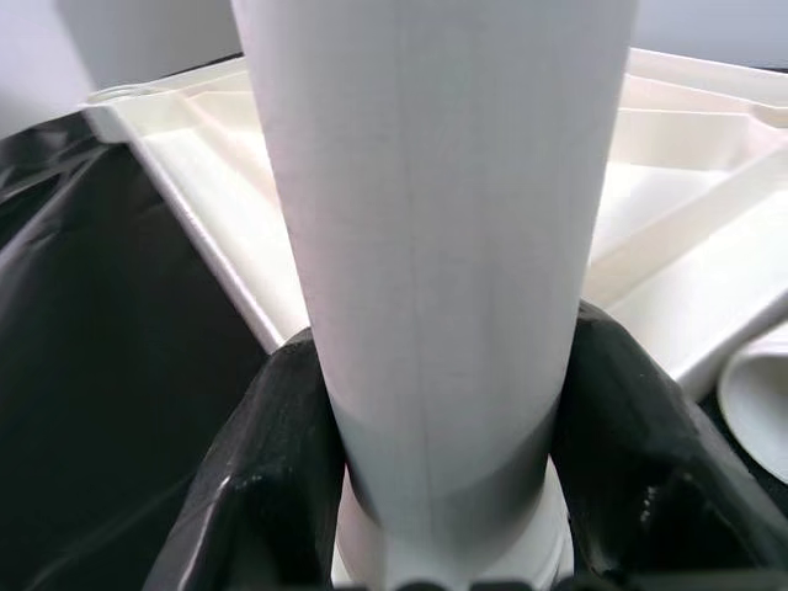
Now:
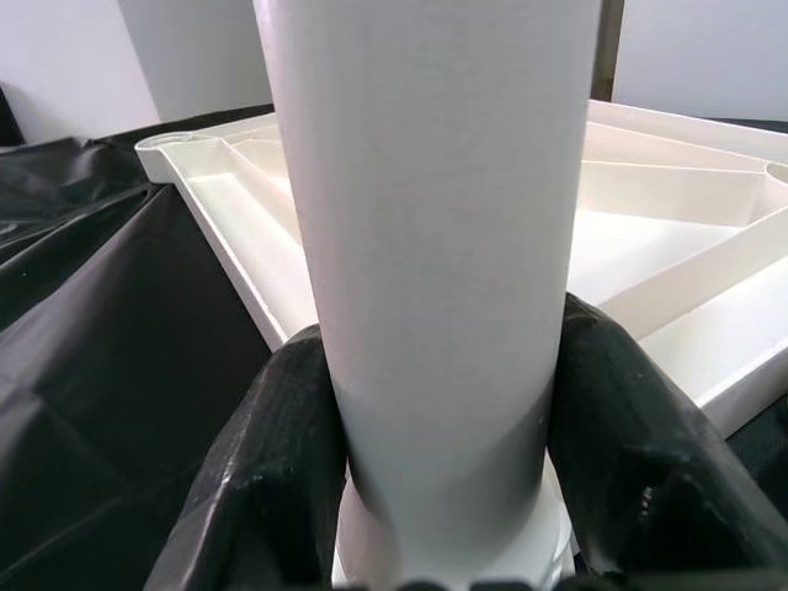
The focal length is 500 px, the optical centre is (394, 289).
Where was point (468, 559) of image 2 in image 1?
moved
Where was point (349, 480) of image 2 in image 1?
moved
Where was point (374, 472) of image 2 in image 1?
moved
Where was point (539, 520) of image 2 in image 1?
moved
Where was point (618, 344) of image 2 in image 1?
on the gripper
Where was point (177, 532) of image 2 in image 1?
on the gripper
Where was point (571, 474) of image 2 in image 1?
on the gripper
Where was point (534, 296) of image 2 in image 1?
moved
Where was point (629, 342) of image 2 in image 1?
on the gripper
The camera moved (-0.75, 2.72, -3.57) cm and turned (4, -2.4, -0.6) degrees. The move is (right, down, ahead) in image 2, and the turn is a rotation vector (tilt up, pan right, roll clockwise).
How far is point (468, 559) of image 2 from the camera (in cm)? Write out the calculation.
In image 1: it moved, so can't triangulate
Estimated depth ≈ 8.0 cm
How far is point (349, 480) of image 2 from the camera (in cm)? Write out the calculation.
In image 1: it moved, so can't triangulate
Estimated depth ≈ 8.1 cm
